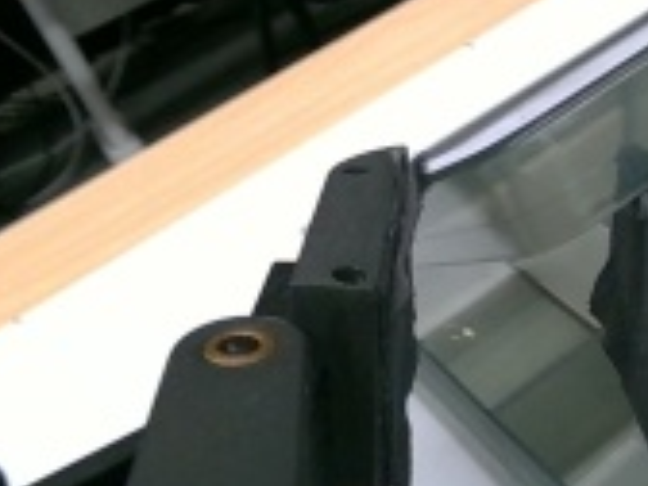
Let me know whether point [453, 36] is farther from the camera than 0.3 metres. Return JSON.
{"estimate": true}
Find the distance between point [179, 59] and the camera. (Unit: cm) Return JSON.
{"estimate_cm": 194.5}
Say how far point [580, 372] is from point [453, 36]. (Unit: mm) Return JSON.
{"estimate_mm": 268}
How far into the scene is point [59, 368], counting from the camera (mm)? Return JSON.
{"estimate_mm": 278}
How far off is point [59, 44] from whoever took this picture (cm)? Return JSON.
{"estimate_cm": 153.3}
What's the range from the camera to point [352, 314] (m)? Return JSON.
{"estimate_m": 0.078}
